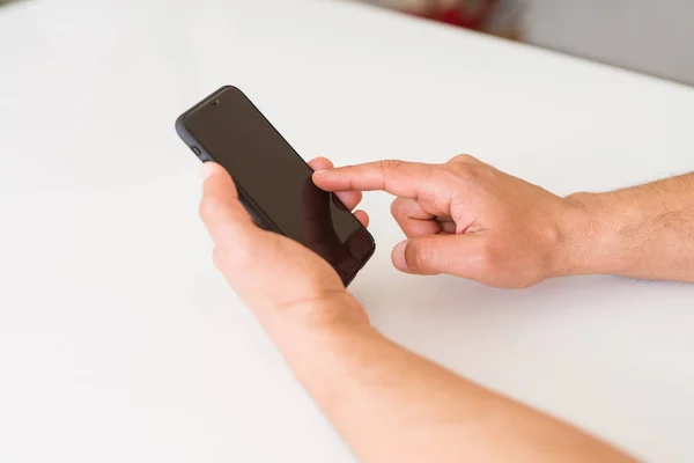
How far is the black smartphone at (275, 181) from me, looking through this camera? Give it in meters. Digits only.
0.530
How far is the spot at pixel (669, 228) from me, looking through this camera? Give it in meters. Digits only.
0.555
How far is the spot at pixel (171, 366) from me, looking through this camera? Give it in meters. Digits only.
0.515
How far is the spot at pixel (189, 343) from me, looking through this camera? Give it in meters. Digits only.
0.526
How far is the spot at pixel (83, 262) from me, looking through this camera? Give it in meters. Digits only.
0.567
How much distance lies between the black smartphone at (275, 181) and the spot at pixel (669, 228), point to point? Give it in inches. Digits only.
9.2
